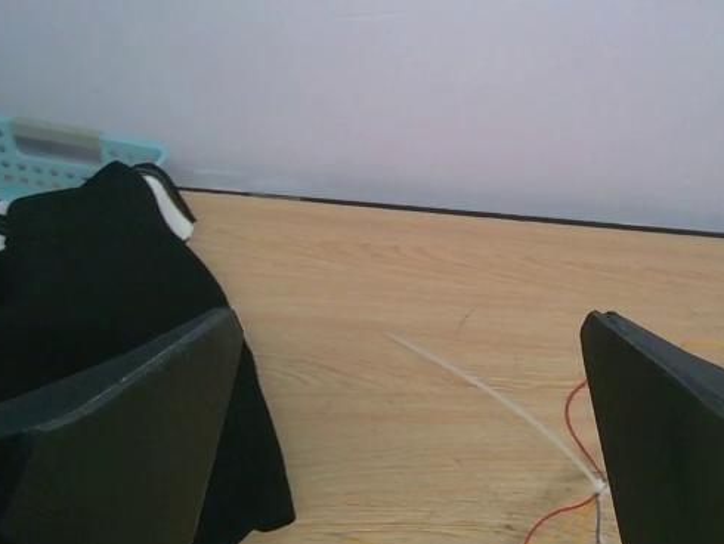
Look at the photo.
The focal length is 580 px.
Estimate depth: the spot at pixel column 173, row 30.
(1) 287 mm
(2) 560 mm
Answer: 2
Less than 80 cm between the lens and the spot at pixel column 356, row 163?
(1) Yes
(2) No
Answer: 1
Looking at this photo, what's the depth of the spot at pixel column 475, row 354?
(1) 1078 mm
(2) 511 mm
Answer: 2
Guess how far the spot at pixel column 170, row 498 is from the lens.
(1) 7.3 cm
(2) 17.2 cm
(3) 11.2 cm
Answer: 3
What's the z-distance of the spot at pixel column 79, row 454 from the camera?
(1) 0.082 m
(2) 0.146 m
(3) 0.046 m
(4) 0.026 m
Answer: 1
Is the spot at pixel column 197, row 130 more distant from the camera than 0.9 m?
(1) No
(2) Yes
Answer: 1
